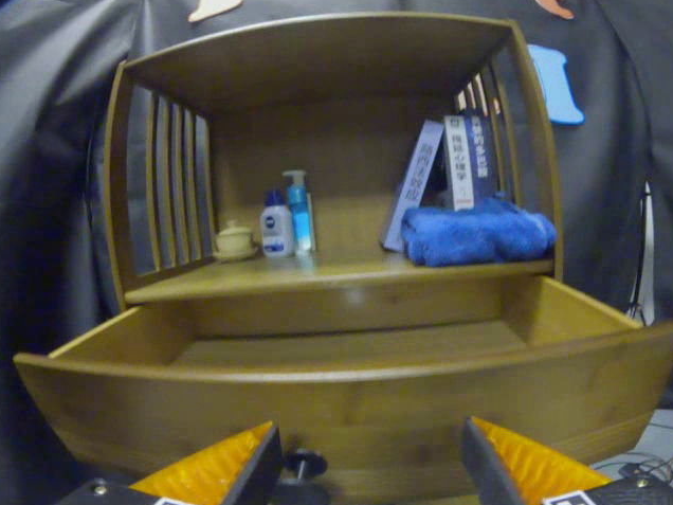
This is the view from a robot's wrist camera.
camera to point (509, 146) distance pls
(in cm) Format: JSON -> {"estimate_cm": 44.2}
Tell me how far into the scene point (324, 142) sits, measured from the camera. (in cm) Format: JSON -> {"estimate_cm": 70.4}
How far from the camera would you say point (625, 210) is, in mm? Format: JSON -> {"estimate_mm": 769}
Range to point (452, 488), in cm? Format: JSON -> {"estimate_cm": 15.3}
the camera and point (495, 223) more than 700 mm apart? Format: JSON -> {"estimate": false}
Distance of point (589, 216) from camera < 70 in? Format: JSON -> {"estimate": true}
